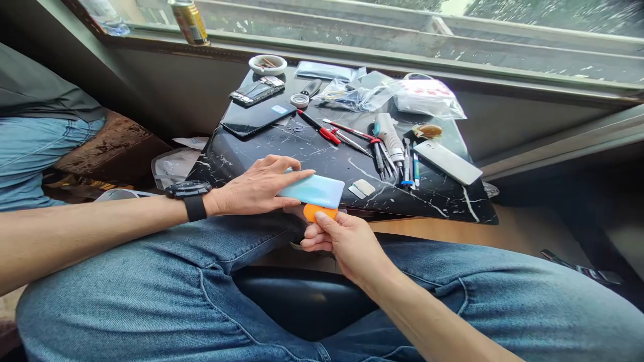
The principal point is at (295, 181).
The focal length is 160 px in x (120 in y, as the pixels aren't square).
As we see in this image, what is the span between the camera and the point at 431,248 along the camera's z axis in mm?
304

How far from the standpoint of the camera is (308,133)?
0.346m

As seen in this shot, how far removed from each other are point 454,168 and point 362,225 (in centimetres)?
27.5

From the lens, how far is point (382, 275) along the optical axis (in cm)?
16.5

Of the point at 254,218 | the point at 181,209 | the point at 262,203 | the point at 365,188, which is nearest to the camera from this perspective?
the point at 181,209

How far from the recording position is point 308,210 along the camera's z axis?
0.257m

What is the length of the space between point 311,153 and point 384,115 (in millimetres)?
210

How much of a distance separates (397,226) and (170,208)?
1.052 m

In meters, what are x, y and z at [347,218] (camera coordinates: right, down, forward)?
(0.078, 0.074, 0.235)

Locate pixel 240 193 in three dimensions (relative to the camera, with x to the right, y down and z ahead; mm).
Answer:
(-75, 22, 215)

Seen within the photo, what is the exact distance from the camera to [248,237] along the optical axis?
29.7 centimetres

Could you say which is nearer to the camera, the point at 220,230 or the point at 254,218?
the point at 220,230

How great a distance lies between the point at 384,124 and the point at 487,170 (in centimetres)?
78.3

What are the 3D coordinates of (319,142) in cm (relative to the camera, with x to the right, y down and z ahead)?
(5.1, -11.1, 33.7)

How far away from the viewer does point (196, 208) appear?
7.59 inches

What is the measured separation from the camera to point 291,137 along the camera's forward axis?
33.8cm

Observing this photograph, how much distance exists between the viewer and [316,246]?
22.9 centimetres

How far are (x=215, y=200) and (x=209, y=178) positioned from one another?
101 mm

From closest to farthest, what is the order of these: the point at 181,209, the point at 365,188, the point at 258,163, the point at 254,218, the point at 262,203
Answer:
the point at 181,209, the point at 262,203, the point at 258,163, the point at 365,188, the point at 254,218

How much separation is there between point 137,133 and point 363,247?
89.3 cm

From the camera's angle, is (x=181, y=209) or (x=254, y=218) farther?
(x=254, y=218)

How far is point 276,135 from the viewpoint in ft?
1.114
